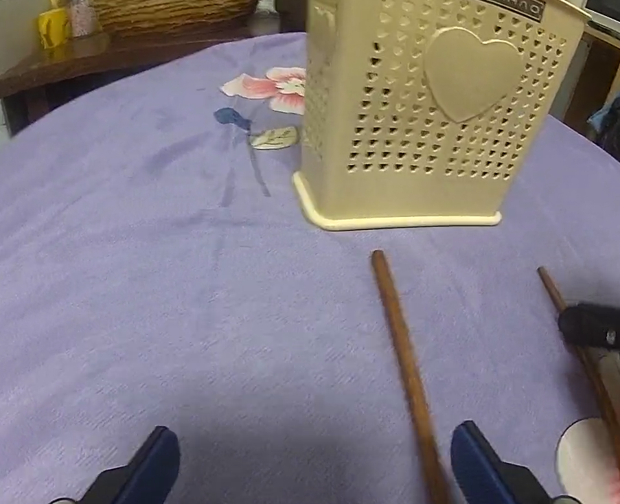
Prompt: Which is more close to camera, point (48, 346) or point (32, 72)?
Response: point (48, 346)

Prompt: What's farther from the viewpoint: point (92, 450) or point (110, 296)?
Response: point (110, 296)

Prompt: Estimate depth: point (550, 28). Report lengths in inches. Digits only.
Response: 6.0

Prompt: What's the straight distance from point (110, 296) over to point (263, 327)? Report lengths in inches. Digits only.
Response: 2.9

